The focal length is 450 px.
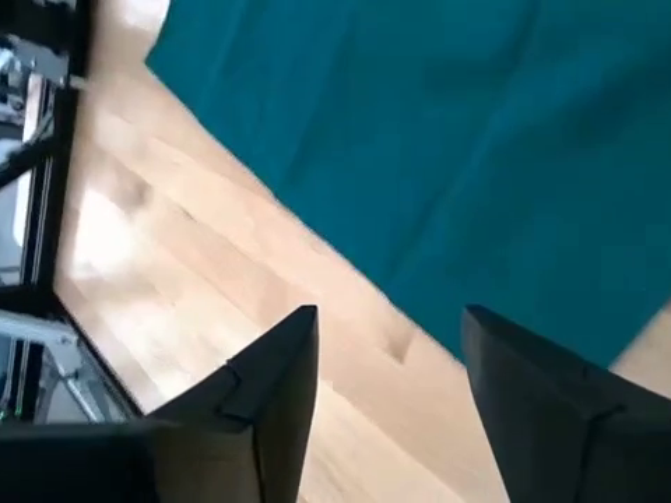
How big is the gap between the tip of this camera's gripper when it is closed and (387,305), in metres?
0.17

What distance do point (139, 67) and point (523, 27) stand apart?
1.307ft

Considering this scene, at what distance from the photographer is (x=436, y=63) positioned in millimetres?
252

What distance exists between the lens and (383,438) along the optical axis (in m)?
0.29

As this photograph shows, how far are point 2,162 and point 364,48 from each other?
1.658 ft

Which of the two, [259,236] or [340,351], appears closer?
[340,351]

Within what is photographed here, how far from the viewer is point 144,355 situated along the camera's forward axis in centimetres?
48.8

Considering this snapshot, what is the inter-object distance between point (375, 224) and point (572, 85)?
13.1cm

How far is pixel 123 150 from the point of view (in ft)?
1.65

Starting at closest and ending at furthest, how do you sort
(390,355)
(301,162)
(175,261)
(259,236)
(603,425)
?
1. (603,425)
2. (390,355)
3. (301,162)
4. (259,236)
5. (175,261)

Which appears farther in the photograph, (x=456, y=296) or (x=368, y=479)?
(x=368, y=479)

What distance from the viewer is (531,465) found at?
74mm

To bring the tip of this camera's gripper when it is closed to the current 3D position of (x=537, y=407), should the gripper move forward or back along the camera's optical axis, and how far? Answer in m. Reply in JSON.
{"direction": "back", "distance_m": 0.037}

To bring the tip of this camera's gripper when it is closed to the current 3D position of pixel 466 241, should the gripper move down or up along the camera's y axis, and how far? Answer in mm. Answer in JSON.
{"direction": "up", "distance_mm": 24}

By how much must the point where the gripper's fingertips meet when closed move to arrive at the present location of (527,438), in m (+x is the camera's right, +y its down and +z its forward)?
(0.018, 0.013, -0.034)

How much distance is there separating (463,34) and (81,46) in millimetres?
498

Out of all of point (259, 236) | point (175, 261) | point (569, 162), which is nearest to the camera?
point (569, 162)

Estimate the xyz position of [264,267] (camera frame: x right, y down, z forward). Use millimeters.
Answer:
(-54, 12, 355)

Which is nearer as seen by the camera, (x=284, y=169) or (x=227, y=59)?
(x=284, y=169)

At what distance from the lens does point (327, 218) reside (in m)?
0.31

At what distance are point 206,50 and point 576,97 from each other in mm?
311

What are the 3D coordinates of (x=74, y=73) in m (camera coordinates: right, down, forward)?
(-0.310, -0.213, 0.549)

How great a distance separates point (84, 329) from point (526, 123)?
580 mm

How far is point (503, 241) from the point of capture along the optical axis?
0.755 feet

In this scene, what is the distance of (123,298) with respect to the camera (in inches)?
20.27

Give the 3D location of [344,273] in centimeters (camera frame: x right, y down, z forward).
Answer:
(0.6, 1.4, 30.3)

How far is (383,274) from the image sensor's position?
0.28 m
